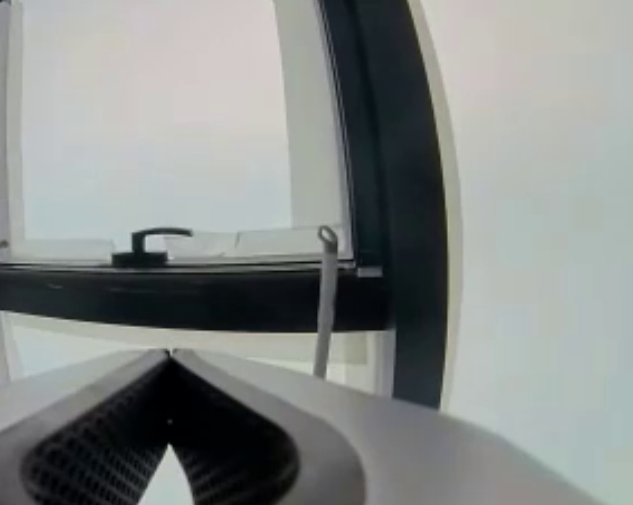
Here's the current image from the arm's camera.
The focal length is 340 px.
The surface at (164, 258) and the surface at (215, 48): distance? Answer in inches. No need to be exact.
Approximately 16 in
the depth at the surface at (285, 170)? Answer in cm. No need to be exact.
Approximately 59 cm
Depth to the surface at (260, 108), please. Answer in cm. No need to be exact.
Approximately 57 cm
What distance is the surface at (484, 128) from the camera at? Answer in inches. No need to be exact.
Approximately 23 in
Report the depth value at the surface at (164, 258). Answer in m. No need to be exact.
Approximately 0.57 m
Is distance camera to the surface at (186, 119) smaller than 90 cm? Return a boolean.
True
